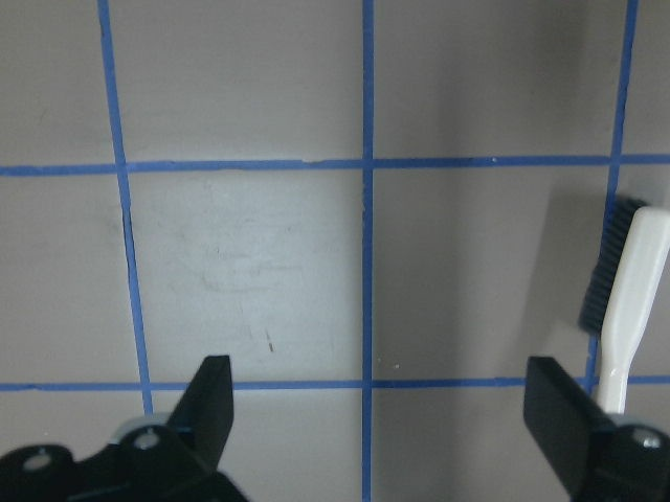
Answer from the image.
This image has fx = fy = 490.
- viewer distance to pixel (295, 370): 20 in.
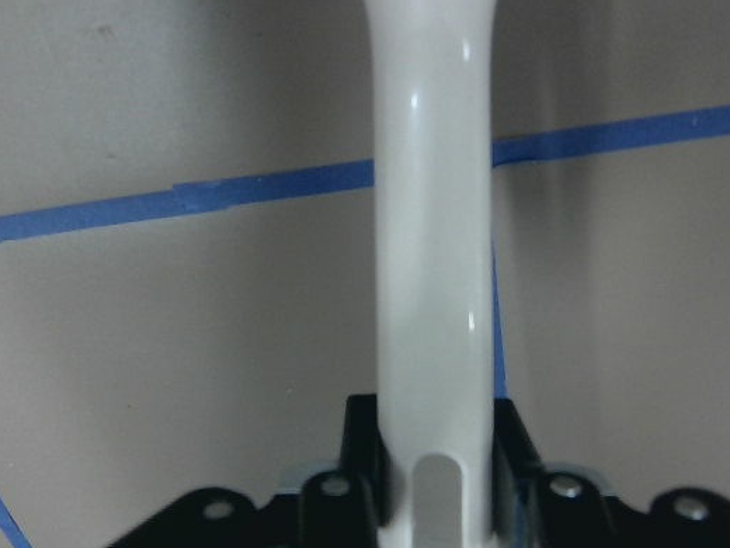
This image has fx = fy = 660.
- viewer distance to pixel (9, 484): 12 in.
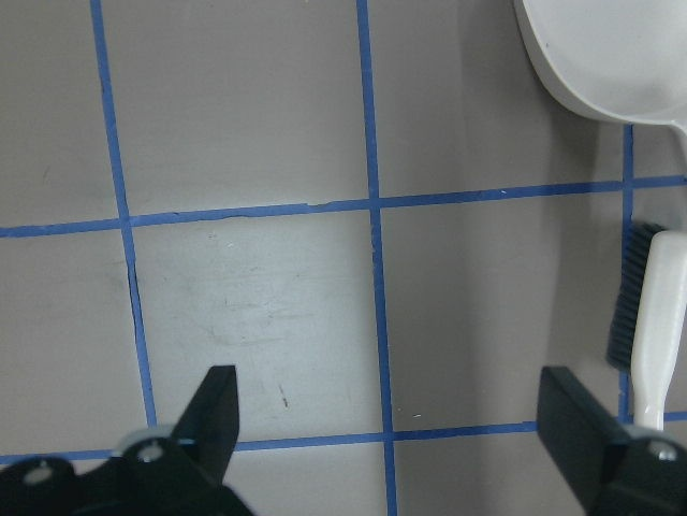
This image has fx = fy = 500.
- viewer distance to pixel (9, 23): 18 in.
